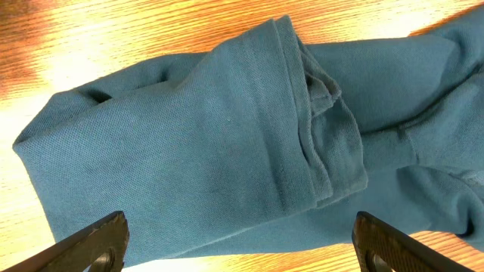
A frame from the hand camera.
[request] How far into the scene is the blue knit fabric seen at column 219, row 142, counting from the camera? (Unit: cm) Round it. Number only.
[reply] 17
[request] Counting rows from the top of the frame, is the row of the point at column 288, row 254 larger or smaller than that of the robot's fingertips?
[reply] larger
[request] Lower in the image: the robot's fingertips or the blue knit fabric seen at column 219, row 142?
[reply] the robot's fingertips
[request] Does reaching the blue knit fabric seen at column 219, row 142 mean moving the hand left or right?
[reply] left
